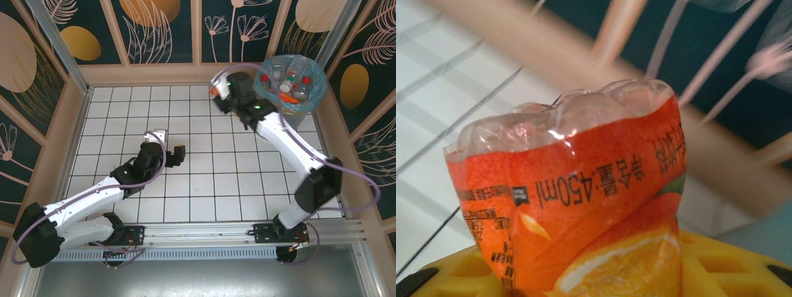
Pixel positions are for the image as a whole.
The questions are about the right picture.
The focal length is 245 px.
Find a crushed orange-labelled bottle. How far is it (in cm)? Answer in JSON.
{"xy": [581, 204], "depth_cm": 5.3}
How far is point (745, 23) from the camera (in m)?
0.32
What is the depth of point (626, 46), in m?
0.41
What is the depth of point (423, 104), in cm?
40.4
